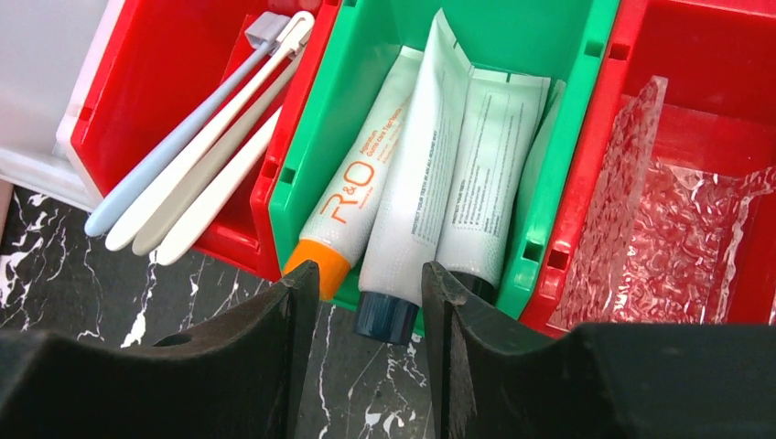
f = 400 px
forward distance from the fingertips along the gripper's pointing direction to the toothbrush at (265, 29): 7.3 inches
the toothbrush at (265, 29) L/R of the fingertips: left
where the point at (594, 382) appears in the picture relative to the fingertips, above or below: below
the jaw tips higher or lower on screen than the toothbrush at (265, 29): lower
